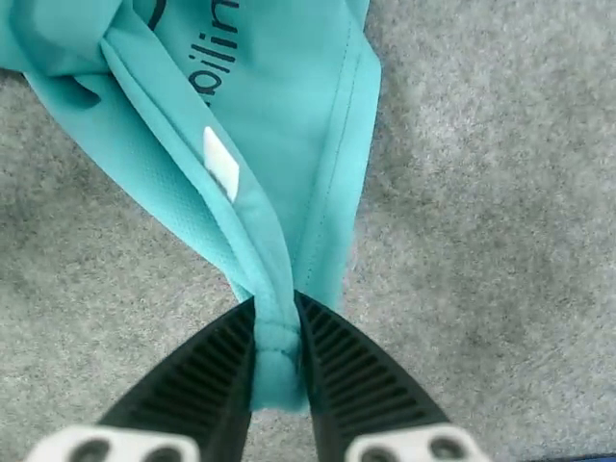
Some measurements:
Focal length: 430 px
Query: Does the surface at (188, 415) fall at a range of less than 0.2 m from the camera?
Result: yes
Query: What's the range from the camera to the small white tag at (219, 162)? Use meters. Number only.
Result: 0.125
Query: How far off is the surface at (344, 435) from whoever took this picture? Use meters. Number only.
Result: 0.081
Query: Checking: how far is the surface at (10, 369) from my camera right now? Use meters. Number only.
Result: 0.228
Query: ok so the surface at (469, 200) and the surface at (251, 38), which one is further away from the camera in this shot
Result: surface at (469, 200)
